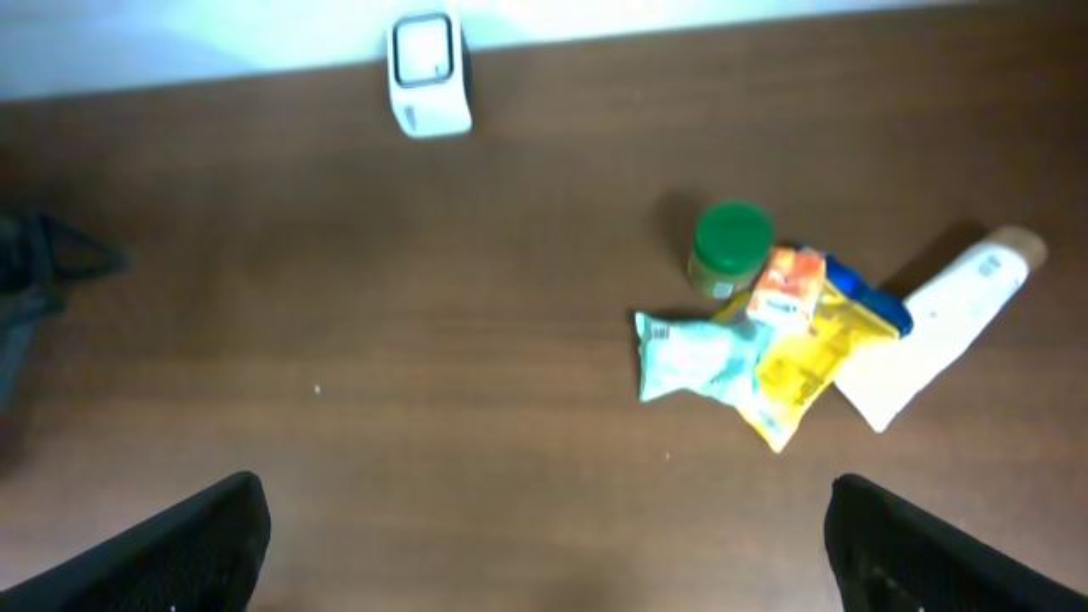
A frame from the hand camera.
If you measured the white tube near x=959, y=298 with a tape, what would you get along its longest side? Reply in plain English.
Answer:
It's about 8.7 in long.
Tell me the distance from the viewpoint to the white tube near x=959, y=298. Reply in plain English.
Answer:
Estimated at 18.8 in.
Distance of the white tube near x=959, y=298 relative to the yellow packet near x=793, y=371? Reply in plain English.
Answer:
Close to 6.2 in.
